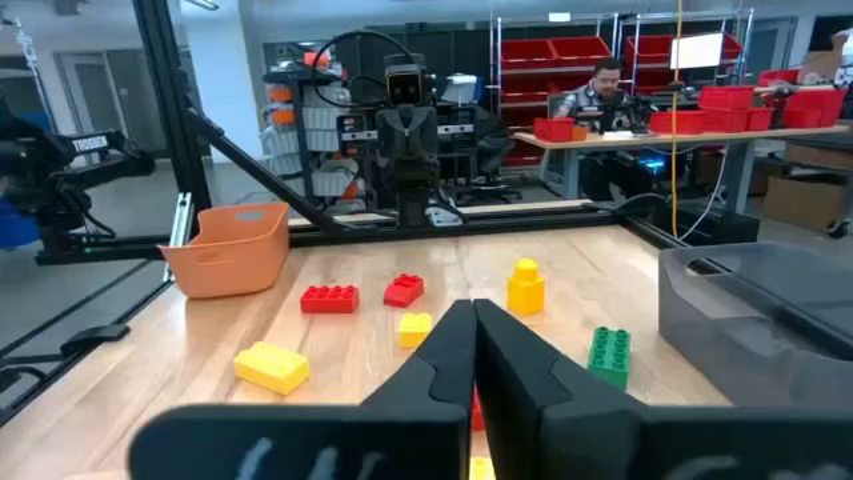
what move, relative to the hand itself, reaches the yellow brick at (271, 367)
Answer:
15.1 centimetres left, 18.1 centimetres down, 22.2 centimetres forward.
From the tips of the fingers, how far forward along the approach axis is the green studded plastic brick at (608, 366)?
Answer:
20.4 centimetres.
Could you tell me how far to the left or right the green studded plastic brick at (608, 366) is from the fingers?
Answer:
13.8 centimetres right.
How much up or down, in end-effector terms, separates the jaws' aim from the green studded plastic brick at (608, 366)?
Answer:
16.6 centimetres down.
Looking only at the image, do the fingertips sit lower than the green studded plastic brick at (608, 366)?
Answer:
No.
